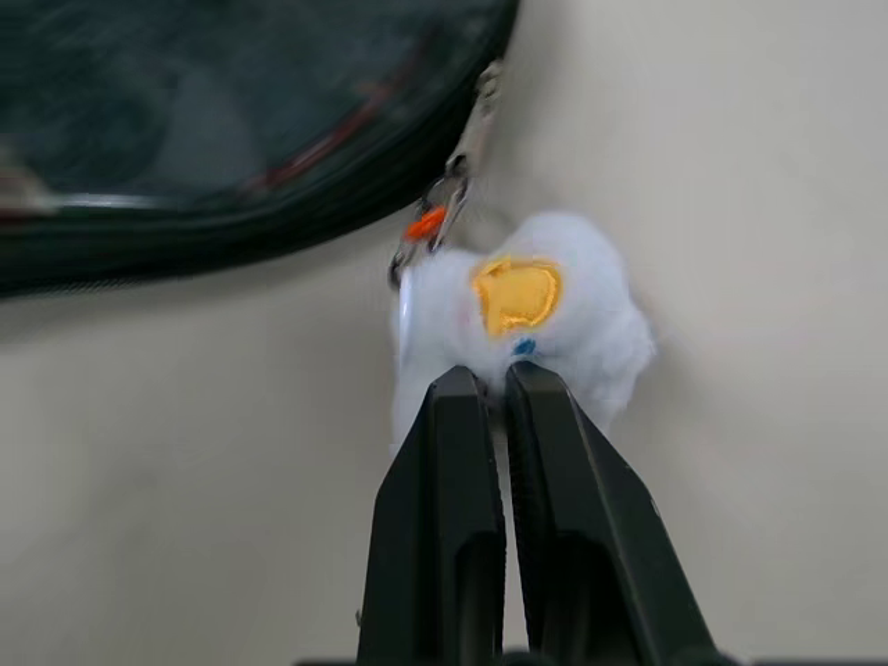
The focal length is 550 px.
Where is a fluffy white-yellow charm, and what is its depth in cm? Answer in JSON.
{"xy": [534, 318], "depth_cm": 9.6}
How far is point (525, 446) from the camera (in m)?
0.072
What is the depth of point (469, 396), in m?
0.078
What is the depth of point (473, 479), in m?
0.065
